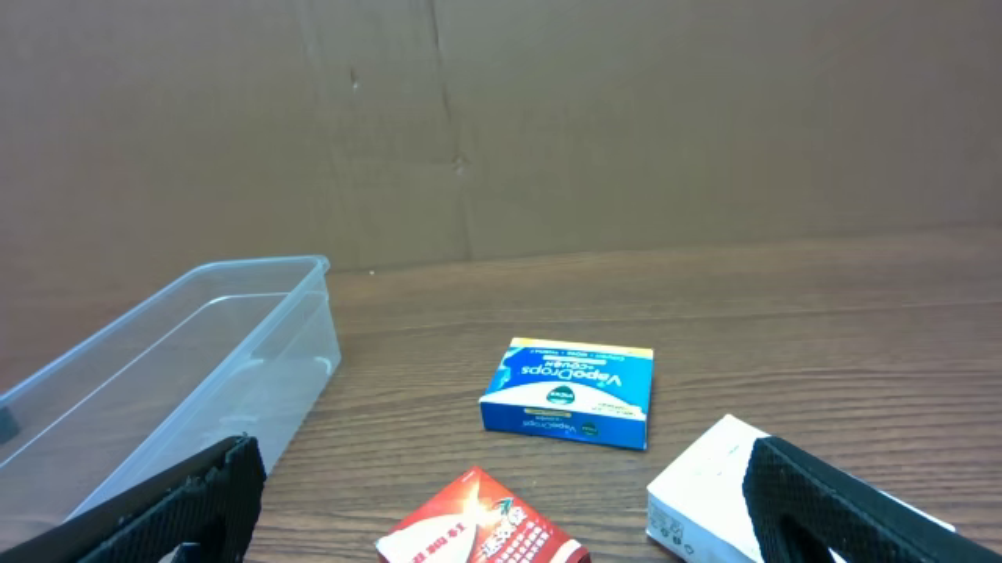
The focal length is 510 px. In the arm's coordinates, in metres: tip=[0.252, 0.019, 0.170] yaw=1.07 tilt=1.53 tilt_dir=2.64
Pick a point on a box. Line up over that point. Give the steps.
Box: at (569, 391)
Going straight down, the gripper lands: below the image
Gap right in the image ≈ 0.032 m
Gap up in the image ≈ 0.212 m
Image right, in the arm's axes = (cos(yaw), sin(yaw)) = (cos(1.07), sin(1.07)) = (0.480, 0.877)
Image up, in the arm's axes = (-sin(yaw), cos(yaw)) = (-0.877, 0.480)
Move = gap right * image right + gap up * image up = 0.032 * (0.480, 0.877) + 0.212 * (-0.877, 0.480) = (-0.171, 0.130) m
Target = tip + move = (0.252, 0.019) + (-0.171, 0.130) = (0.081, 0.149) m
Distance to move = sqrt((-0.171)^2 + 0.130^2) = 0.215 m
Already lined up (within 0.02 m)? 0.215 >= 0.02, so no
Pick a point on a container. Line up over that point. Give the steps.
Container: at (199, 399)
Going straight down, the gripper lands: below the image
Gap right in the image ≈ -0.177 m
Gap up in the image ≈ 0.150 m
Image right, in the arm's axes = (cos(yaw), sin(yaw)) = (cos(1.07), sin(1.07)) = (0.480, 0.877)
Image up, in the arm's axes = (-sin(yaw), cos(yaw)) = (-0.877, 0.480)
Move = gap right * image right + gap up * image up = -0.177 * (0.480, 0.877) + 0.150 * (-0.877, 0.480) = (-0.217, -0.083) m
Target = tip + move = (0.252, 0.019) + (-0.217, -0.083) = (0.035, -0.064) m
Distance to move = sqrt((-0.217)^2 + (-0.083)^2) = 0.232 m
Already lined up (within 0.02 m)? 0.232 >= 0.02, so no
